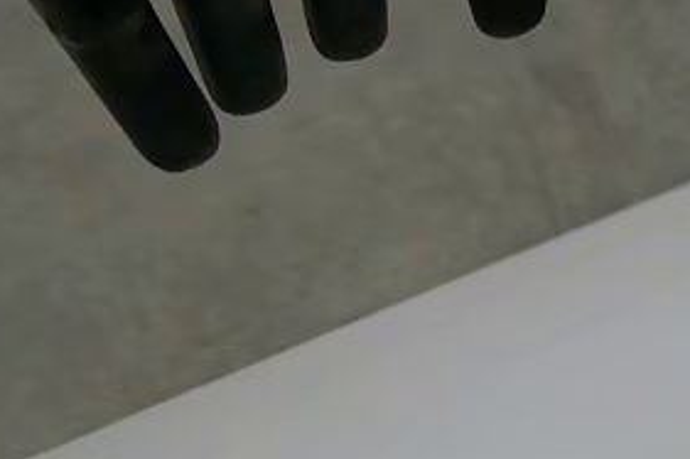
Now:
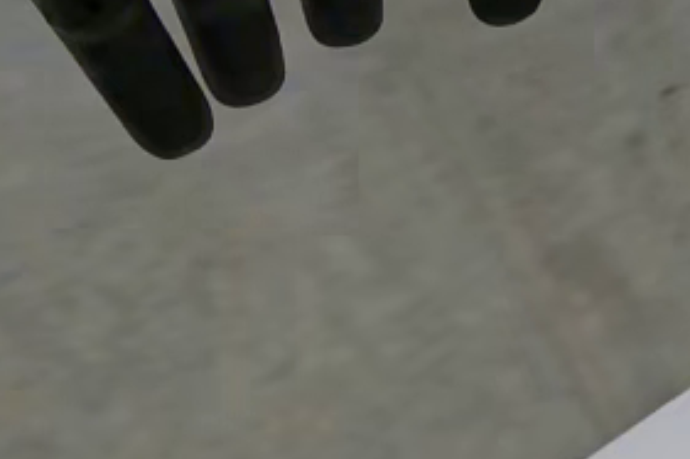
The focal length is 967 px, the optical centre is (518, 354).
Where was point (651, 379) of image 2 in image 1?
[604, 192]
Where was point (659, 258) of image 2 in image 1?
[631, 93]
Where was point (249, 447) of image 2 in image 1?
[269, 181]
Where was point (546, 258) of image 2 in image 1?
[536, 74]
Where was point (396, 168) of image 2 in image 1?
out of view
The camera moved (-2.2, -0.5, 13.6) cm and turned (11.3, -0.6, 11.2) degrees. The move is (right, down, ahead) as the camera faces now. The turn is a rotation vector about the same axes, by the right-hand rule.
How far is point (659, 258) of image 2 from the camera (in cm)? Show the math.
Same point in image 1: (631, 93)
Lens distortion: small
Without the rotation = (631, 93) rotated by (-11.3, 0.6, -11.2) degrees = (604, 271)
Shift in x = 604 - 659 = -55 px
Pixels from centre = 604 - 518 = 86 px
Depth = (focal length × move right - pixels from centre × move ahead) / shift = (967 × (-2.2) - 86 × 13.6) / (-55) = (-2127.4 - 1169.6) / (-55) = -3297 / (-55) = 59.9 cm
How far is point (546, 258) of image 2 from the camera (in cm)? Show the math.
Same point in image 1: (536, 74)
Lens distortion: small
Without the rotation = (536, 74) rotated by (-11.3, 0.6, -11.2) degrees = (511, 272)
Shift in x = 511 - 546 = -35 px
Pixels from centre = 511 - 518 = -7 px
Depth = (focal length × move right - pixels from centre × move ahead) / shift = (967 × (-2.2) - (-7) × 13.6) / (-35) = (-2127.4 - (-95.2)) / (-35) = -2032.2 / (-35) = 58.1 cm
